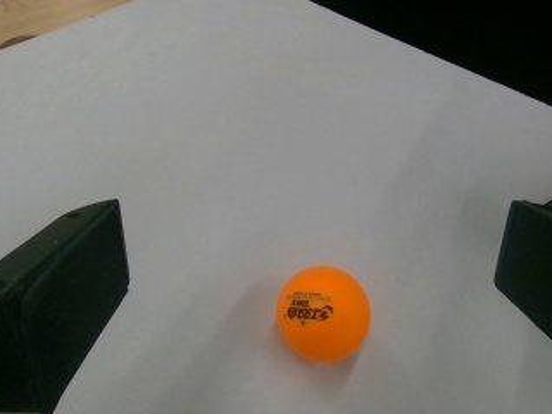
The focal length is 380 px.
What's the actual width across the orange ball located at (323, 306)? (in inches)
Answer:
The orange ball located at (323, 306) has a width of 1.5 in.
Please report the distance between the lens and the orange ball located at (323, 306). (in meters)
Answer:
Measured from the camera, the orange ball located at (323, 306) is 0.145 m away.
